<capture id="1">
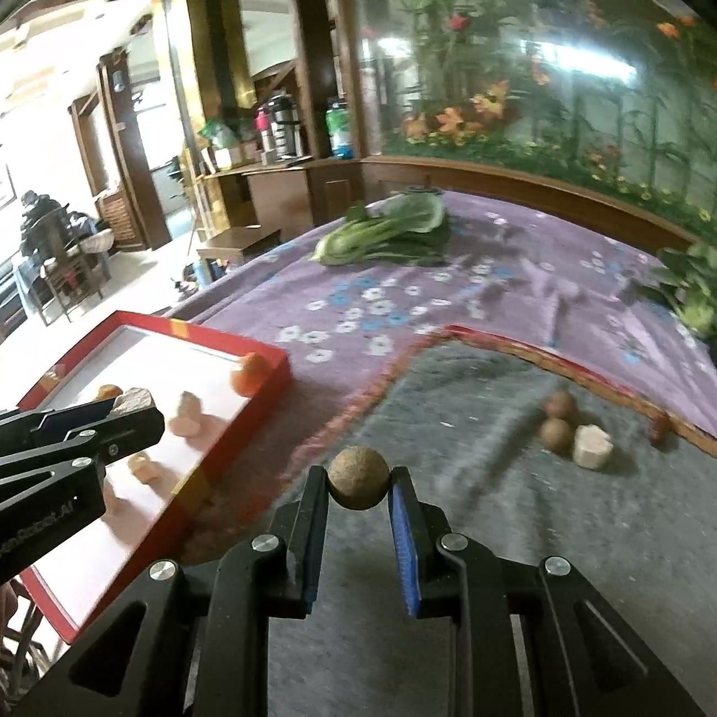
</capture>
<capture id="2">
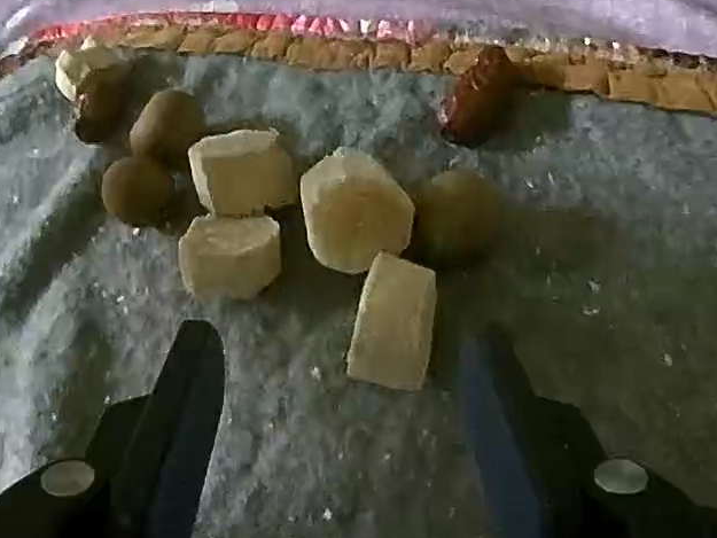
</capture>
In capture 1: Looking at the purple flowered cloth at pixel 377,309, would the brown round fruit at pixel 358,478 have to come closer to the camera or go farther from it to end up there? farther
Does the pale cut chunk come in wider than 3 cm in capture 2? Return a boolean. False
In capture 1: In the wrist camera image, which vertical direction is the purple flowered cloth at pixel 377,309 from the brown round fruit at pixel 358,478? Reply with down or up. up
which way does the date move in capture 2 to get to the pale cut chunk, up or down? down
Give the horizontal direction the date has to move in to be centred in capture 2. left
